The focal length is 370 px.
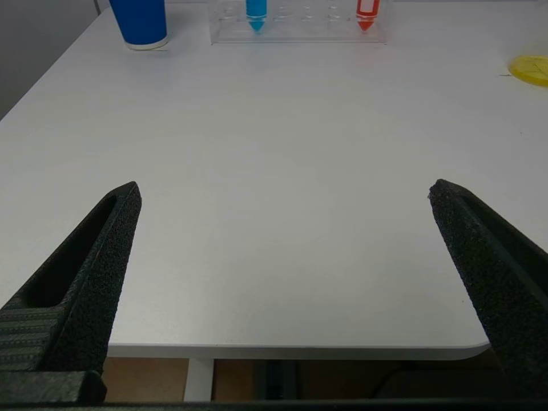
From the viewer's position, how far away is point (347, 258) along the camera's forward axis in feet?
0.85

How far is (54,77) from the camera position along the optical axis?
445mm

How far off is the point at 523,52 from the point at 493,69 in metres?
0.06

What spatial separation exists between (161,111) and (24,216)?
0.570 feet

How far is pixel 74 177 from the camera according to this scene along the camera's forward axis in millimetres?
314

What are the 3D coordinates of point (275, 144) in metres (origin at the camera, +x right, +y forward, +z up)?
(0.002, 0.350, 0.058)

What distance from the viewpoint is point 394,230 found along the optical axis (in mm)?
278

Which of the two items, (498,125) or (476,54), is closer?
(498,125)

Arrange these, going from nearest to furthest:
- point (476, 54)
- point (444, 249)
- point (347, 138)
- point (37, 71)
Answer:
point (444, 249) < point (347, 138) < point (476, 54) < point (37, 71)

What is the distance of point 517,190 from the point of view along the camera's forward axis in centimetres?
31.0

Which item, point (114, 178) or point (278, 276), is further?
point (114, 178)

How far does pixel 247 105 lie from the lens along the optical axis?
0.40 meters

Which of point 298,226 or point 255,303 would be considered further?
point 298,226

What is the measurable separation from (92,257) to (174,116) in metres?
0.32

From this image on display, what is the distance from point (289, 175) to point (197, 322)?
15.0cm

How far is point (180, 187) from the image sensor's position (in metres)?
0.31

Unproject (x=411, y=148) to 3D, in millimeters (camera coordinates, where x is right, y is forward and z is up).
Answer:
(128, 348, 53)

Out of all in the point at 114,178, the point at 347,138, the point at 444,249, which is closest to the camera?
the point at 444,249

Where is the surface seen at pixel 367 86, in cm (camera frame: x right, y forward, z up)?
(10.9, 43.2, 13.9)

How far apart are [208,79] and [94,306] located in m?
0.40

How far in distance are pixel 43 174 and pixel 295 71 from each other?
0.997 ft

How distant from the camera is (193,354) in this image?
0.717 feet

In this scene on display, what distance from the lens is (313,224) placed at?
0.28 meters
